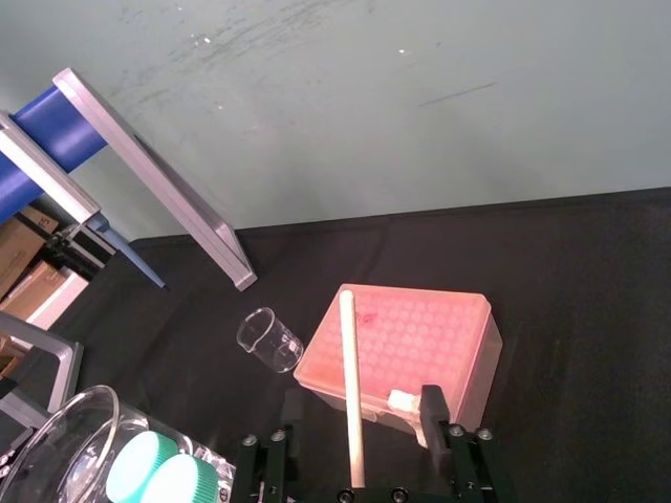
Query: Which sits in front relative to the camera, the spot at pixel column 48, row 118 or the spot at pixel column 580, row 378? Reply in plain English.
Result: The spot at pixel column 580, row 378 is closest.
Query: Out of the spot at pixel column 633, row 303 and the spot at pixel column 226, row 199, which one is the farther away? Reply in plain English.
Result: It would be the spot at pixel column 226, row 199.
Query: Please report the distance between the lens and the spot at pixel column 18, row 50. Reply in plain English.
Result: Close to 0.94 metres.
Query: The spot at pixel column 588, row 75 vs the spot at pixel column 578, row 168: is the first one farther from the camera? True or false?
Result: False
